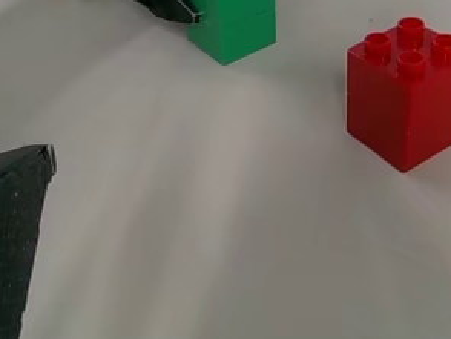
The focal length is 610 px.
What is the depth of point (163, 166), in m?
0.234
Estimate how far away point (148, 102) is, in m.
0.267
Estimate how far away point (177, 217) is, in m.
0.212
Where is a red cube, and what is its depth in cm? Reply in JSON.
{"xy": [408, 89], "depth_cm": 19.5}
